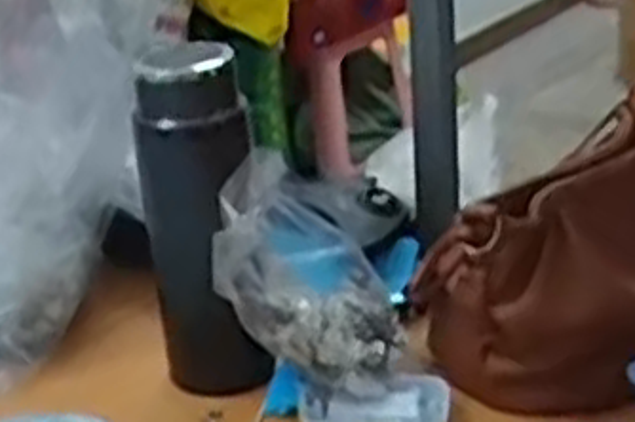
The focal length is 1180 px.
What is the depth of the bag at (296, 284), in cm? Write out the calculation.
Endpoints: (251, 152), (381, 384)
True span ≈ 17.0 cm
Span in the image = sqrt((381 - 251)^2 + (384 - 152)^2) = 266 px
Distance from the camera = focal length * true span / span in the image = 1180 * 17.0 / 266 = 75.4 cm
